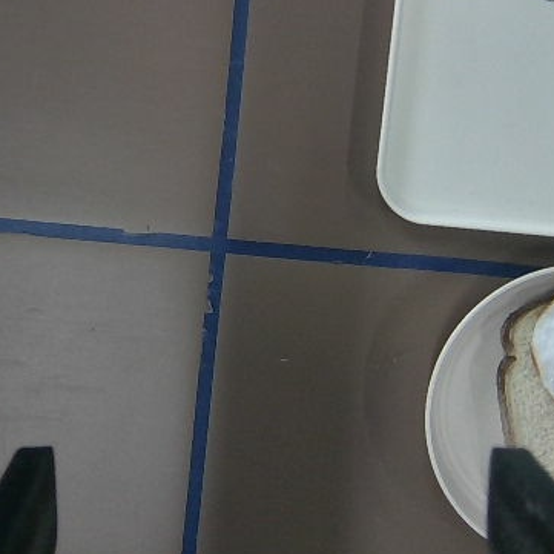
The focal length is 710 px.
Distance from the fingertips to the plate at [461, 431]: 365 mm.
